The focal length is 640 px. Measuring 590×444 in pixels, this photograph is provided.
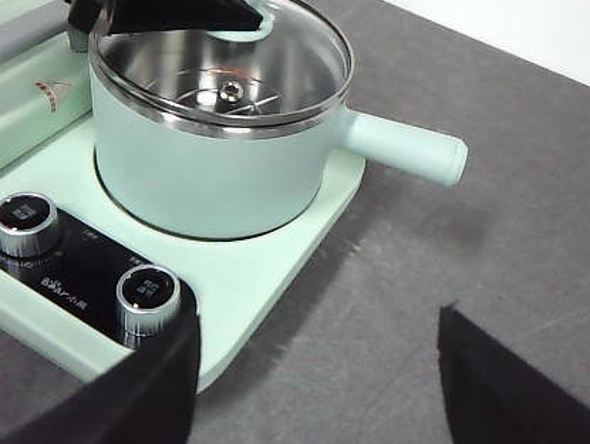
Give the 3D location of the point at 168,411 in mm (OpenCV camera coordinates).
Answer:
(-20, 30, 104)

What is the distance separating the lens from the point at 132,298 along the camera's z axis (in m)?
0.340

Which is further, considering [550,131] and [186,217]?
[550,131]

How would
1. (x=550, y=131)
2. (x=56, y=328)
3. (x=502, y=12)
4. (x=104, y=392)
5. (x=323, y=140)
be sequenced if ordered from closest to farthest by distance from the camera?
(x=104, y=392)
(x=56, y=328)
(x=323, y=140)
(x=550, y=131)
(x=502, y=12)

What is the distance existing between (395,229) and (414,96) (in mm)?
186

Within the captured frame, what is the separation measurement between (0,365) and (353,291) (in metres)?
0.225

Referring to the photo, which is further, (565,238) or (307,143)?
(565,238)

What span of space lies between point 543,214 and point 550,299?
0.302ft

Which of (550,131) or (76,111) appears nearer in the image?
(76,111)

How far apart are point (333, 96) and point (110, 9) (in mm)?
129

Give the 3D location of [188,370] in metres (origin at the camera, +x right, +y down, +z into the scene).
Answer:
(-0.018, 0.025, 0.113)

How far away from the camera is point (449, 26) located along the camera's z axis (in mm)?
740

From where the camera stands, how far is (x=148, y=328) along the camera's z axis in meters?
0.341

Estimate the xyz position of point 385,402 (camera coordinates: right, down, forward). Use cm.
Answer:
(5.7, 11.1, 40.5)

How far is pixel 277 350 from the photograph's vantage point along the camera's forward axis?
41.7 cm

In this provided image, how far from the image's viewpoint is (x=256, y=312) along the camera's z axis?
37.0 cm

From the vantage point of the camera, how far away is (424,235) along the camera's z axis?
50.5 centimetres

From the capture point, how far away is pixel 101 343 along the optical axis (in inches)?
13.32

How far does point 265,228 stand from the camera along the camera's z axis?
0.401 m

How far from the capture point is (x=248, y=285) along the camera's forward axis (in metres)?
0.379

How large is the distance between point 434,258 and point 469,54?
1.030 ft

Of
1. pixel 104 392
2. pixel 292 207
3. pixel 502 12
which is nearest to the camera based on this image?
pixel 104 392

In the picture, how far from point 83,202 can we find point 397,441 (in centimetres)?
23.8
